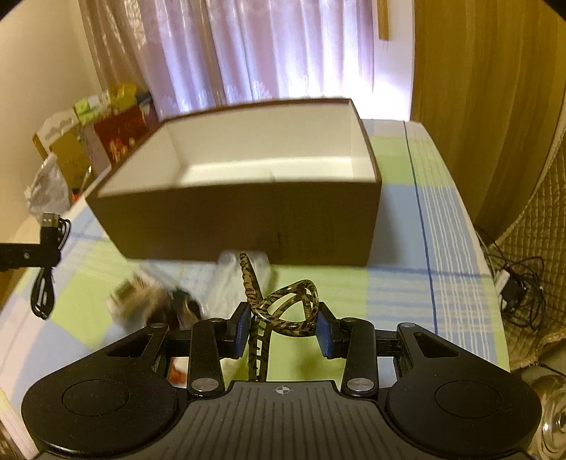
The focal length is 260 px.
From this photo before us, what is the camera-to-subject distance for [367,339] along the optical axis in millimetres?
80

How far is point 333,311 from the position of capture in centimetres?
25.5

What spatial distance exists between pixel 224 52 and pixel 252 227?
139.6 cm

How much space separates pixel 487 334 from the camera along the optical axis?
201 mm

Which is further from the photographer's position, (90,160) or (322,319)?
(90,160)

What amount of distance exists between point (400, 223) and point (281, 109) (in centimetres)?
25.4

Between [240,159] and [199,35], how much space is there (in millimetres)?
1195

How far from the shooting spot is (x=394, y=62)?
62.7 centimetres

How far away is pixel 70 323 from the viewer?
0.271 m

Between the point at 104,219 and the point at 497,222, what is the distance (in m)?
1.037

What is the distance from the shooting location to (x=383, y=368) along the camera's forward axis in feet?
0.621

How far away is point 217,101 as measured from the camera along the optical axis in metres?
1.352

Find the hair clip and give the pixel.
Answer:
[283,304]

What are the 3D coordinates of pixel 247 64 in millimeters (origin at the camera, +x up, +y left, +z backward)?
(993, 188, -1202)

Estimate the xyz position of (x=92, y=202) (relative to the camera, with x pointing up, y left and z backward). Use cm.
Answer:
(5.2, 22.8, -25.7)

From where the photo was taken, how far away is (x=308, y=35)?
103.0 cm

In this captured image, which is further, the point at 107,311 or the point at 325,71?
the point at 325,71

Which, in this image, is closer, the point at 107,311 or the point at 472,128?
the point at 107,311
